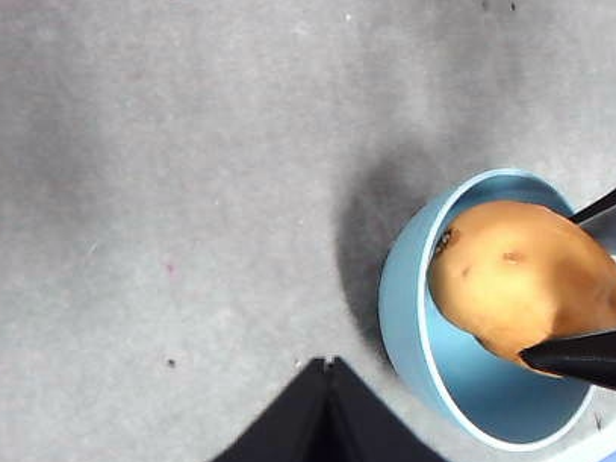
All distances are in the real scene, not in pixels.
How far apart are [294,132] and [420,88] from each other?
8.3 cm

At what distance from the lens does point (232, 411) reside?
0.27m

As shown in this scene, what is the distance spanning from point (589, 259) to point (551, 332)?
31 millimetres

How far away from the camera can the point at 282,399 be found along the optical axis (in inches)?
4.35

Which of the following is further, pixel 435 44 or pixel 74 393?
pixel 435 44

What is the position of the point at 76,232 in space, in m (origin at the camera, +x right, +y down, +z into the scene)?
(-0.083, 0.001, 0.249)

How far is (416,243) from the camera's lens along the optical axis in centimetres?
27.9

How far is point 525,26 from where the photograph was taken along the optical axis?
1.320ft

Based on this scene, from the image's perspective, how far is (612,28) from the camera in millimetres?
452

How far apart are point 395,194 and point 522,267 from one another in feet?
0.29

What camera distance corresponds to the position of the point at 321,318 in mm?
303

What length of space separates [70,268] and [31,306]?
18 millimetres

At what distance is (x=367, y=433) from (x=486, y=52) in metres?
0.33

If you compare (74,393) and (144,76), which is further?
(144,76)

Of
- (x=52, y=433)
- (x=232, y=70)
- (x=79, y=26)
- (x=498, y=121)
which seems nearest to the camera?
(x=52, y=433)

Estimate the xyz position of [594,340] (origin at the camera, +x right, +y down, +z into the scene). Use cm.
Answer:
(10.1, 3.9, 24.2)

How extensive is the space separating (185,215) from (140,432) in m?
0.08

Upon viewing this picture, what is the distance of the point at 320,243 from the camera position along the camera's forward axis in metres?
0.31

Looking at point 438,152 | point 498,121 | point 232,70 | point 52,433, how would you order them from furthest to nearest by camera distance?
1. point 498,121
2. point 438,152
3. point 232,70
4. point 52,433

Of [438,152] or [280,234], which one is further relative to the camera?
[438,152]

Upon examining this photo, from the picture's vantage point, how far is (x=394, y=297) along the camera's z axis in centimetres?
28.7

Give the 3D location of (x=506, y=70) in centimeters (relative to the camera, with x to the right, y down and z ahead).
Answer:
(11.3, -9.1, 39.0)

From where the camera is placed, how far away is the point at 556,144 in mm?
408
